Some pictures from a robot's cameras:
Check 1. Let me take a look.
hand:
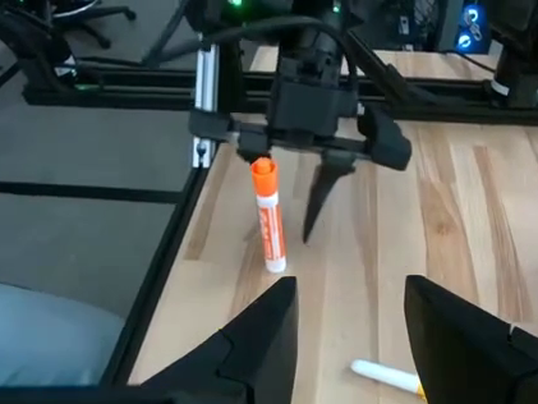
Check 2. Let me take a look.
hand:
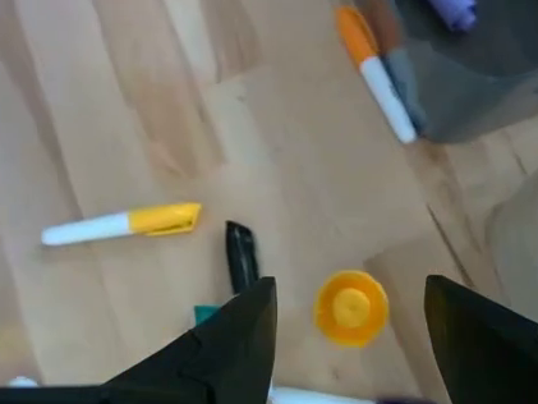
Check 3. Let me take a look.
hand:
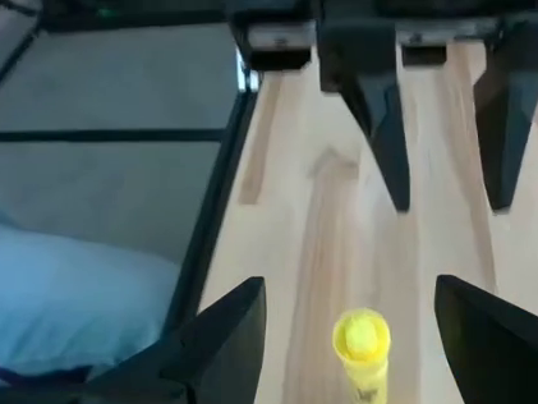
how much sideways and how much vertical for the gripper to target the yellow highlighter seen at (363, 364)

0.3 cm right, 2.9 cm down

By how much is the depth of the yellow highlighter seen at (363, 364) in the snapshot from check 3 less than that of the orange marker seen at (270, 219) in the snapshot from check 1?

19.2 cm

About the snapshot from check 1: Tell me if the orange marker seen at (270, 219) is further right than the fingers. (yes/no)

no

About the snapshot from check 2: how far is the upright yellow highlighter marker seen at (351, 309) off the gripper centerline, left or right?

0.3 cm left

